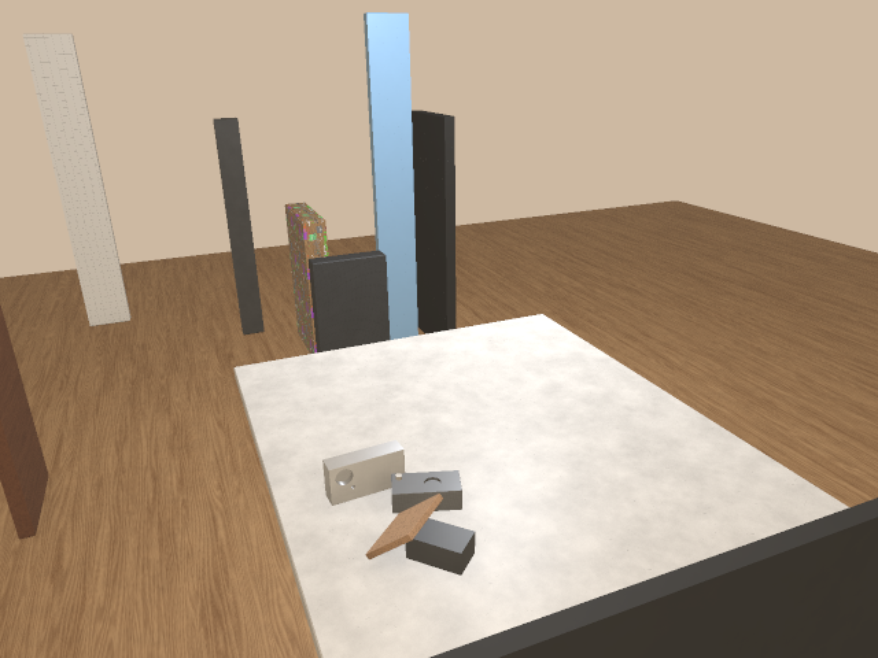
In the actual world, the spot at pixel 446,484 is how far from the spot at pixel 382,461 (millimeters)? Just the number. 113
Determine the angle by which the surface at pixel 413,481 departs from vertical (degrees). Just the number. 90
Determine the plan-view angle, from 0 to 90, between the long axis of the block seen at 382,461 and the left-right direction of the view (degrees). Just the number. 27
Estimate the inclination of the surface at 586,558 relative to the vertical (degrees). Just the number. 90
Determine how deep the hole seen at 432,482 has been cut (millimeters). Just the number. 5
